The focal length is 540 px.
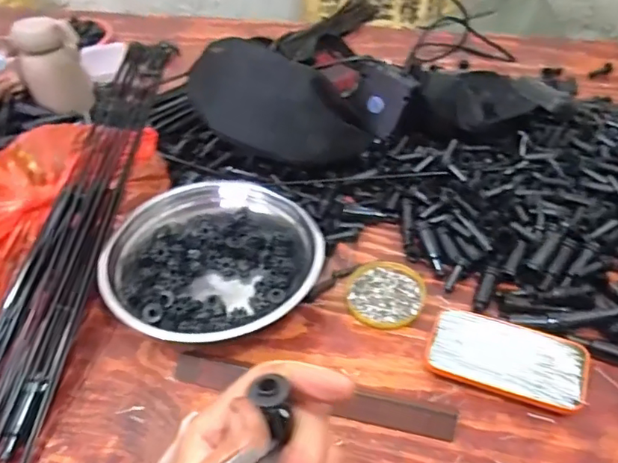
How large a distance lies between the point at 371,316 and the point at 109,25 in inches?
33.26

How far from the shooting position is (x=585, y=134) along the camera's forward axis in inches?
27.81

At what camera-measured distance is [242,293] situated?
58.8cm

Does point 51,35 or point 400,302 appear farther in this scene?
point 51,35

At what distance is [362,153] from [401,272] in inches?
7.34

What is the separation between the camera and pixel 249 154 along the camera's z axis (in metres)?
0.730

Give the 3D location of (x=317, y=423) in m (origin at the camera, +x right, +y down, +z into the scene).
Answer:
(0.004, 0.087, 0.236)

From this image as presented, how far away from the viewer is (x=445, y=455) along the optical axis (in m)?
0.452

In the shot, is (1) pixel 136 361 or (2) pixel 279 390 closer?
(2) pixel 279 390

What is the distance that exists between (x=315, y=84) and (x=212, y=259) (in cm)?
24.9

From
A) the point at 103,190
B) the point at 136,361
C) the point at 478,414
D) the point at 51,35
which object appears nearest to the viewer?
the point at 478,414

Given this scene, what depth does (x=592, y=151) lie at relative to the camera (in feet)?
2.175

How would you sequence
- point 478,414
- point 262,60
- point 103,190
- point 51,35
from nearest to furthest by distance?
point 478,414
point 103,190
point 262,60
point 51,35

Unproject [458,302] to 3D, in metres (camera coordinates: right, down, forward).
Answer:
(0.167, 0.079, 0.589)

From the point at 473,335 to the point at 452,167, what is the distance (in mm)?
231

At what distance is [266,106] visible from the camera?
0.665 meters

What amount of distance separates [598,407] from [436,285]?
0.654 feet

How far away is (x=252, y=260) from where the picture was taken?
1.988ft

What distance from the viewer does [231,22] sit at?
3.697 feet

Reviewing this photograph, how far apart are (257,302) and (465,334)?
0.715 ft

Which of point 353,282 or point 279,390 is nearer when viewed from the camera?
point 279,390

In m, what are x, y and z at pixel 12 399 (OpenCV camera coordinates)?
(-0.273, 0.156, 0.492)

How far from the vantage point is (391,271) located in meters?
0.597
